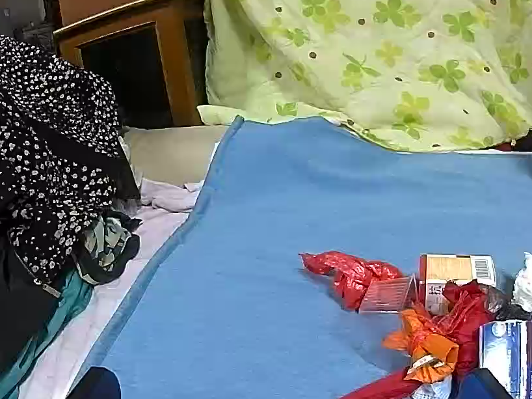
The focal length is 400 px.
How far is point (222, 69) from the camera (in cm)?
108.9
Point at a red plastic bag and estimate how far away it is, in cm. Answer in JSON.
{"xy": [354, 272], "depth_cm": 42.2}
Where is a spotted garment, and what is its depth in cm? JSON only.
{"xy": [21, 151], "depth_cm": 51.1}
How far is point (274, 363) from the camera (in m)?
0.383
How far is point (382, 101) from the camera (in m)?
0.929
